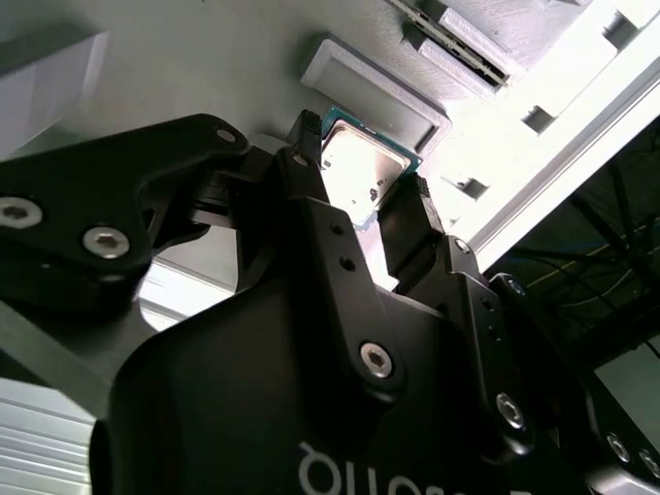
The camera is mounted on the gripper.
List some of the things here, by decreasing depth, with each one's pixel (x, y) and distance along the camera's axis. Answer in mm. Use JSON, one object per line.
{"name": "gray plastic block", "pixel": [376, 97], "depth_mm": 152}
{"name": "gray plastic block", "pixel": [446, 17], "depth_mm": 122}

